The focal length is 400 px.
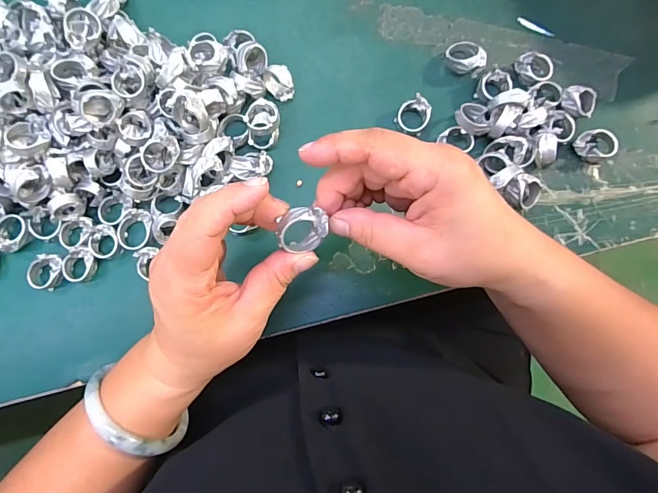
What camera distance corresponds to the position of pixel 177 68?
27.6cm

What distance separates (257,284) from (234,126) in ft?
0.556

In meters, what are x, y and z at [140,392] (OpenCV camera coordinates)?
(-0.109, 0.083, 0.225)

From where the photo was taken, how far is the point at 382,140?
194 millimetres

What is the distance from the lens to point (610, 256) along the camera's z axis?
3.559ft

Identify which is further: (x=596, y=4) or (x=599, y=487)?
(x=596, y=4)

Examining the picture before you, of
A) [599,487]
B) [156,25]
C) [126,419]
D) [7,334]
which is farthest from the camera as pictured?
[156,25]

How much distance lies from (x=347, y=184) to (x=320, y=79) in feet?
0.509

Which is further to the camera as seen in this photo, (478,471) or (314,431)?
(314,431)

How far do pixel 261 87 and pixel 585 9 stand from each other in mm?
283

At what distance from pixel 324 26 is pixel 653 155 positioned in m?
0.286

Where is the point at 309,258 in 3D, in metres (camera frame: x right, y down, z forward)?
(-0.012, 0.007, 0.222)

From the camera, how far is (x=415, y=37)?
339 mm

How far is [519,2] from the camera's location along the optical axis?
1.135 feet

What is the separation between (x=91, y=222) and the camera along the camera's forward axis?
302 millimetres

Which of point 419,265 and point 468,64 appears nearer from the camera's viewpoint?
point 419,265

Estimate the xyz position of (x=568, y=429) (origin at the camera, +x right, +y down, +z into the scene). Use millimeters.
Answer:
(117, 89, 210)

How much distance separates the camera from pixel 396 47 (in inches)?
13.27

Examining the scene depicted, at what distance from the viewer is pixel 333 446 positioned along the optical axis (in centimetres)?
19.5

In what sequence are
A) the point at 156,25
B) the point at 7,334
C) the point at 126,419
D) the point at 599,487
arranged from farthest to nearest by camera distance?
1. the point at 156,25
2. the point at 7,334
3. the point at 126,419
4. the point at 599,487

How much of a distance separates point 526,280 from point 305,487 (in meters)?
0.147

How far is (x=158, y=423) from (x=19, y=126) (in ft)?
0.748

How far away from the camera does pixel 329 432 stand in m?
0.204
